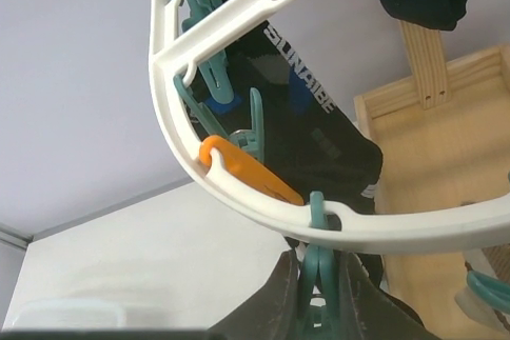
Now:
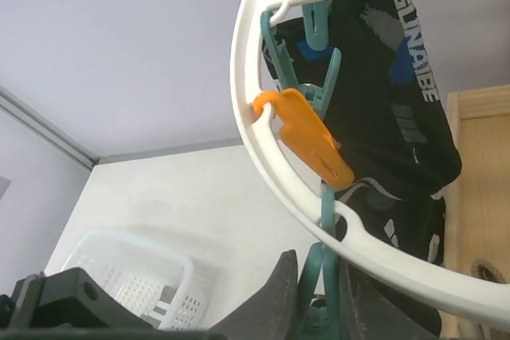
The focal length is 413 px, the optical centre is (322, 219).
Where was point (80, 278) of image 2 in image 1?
moved
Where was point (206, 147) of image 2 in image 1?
[138, 200]
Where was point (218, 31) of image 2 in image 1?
[121, 81]
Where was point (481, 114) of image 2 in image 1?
[387, 110]
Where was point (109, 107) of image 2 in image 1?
[28, 180]
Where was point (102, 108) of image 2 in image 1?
[22, 183]
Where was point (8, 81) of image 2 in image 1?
out of view
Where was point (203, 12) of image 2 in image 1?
[102, 66]
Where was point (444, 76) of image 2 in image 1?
[345, 82]
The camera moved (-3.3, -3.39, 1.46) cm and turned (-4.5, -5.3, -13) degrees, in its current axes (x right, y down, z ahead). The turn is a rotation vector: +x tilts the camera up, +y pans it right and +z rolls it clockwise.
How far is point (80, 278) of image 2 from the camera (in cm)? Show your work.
Same point in image 1: it moved, so can't triangulate
Depth by eye ≈ 15.8 cm
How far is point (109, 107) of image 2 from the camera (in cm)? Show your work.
Same point in image 1: (28, 180)
Lens distortion: small
With the camera's turn undone = (28, 180) rotated by (4.5, 5.3, 13) degrees = (97, 92)
Disparity in y = 92 - 107 = -15 px
Pixels from centre = 92 - 219 = -127 px
Depth = (focal length · move down - pixels from centre · move ahead) / disparity = (413 · (-3.39) - (-127) · 1.46) / (-15) = (-1400.07 - (-185.42)) / (-15) = -1214.65 / (-15) = 81.0 cm
